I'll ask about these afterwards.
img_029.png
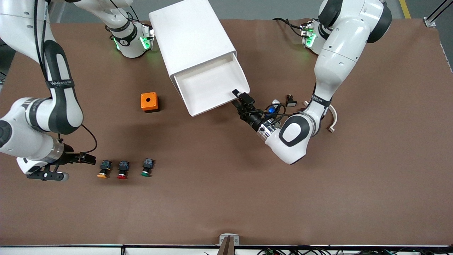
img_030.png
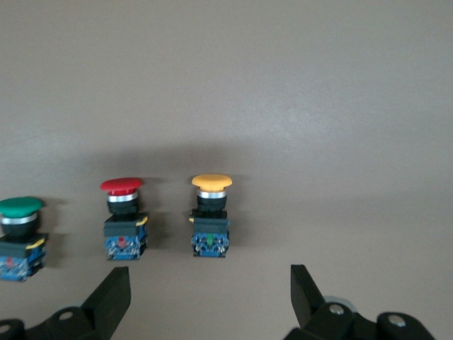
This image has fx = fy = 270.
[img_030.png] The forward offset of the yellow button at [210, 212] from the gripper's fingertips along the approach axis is 10.3 centimetres.
